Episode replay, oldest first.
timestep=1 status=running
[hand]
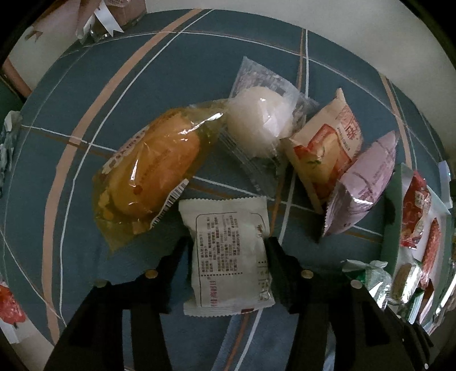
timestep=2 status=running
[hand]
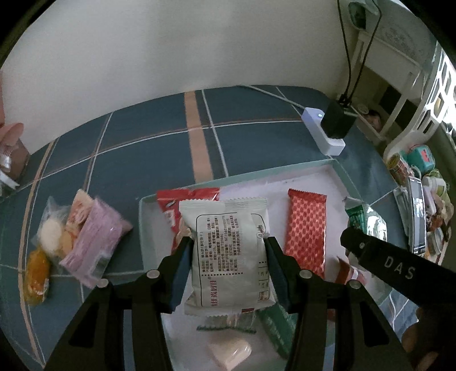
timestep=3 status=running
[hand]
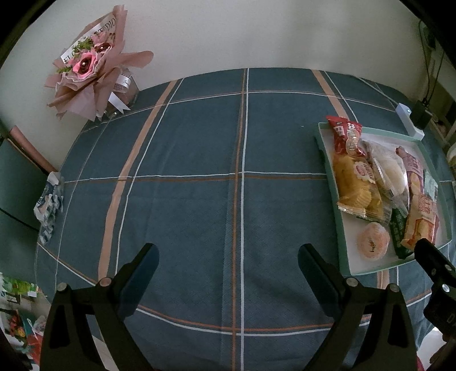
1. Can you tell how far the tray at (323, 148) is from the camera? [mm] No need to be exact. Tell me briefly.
Somewhere near 223 mm.
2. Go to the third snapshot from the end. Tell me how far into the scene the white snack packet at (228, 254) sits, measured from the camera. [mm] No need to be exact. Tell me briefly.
Looks like 99 mm.
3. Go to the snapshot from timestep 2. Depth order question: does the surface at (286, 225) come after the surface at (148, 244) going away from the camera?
yes
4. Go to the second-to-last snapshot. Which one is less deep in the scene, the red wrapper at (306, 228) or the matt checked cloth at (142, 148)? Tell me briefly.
Closer: the red wrapper
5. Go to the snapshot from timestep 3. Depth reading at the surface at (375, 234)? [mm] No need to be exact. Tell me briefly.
About 150 mm from the camera.
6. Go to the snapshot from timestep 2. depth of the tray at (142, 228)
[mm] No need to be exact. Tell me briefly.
Its depth is about 178 mm.
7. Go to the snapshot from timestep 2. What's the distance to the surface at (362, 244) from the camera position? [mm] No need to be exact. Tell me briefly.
Close to 104 mm.
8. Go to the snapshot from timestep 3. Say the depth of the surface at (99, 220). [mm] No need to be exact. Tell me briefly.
That's 268 mm.
